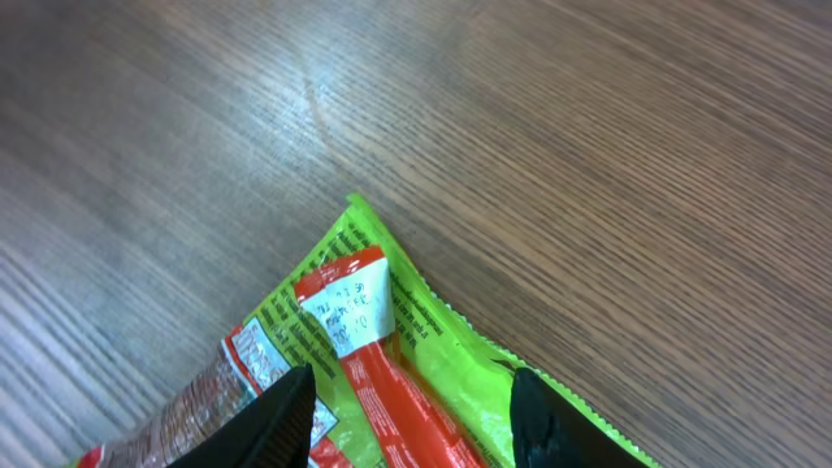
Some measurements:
Checking alignment with the green packet at (278, 339): does the arm go left or right?
Answer:
Left, I think.
how much further forward from the gripper tips to the green packet at (278, 339)
Answer:
Close to 46mm.
